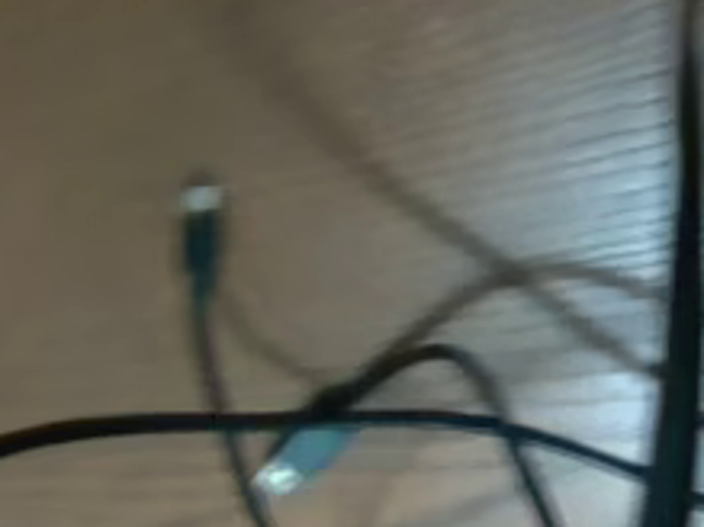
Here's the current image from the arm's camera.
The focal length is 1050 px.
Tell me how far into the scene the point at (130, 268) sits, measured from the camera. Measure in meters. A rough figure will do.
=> 0.33m
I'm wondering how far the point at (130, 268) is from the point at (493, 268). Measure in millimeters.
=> 114mm
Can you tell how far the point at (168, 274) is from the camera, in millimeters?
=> 323mm
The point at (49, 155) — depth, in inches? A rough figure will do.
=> 13in
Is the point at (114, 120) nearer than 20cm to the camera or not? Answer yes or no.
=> no
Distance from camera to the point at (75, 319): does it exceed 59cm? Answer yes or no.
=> no
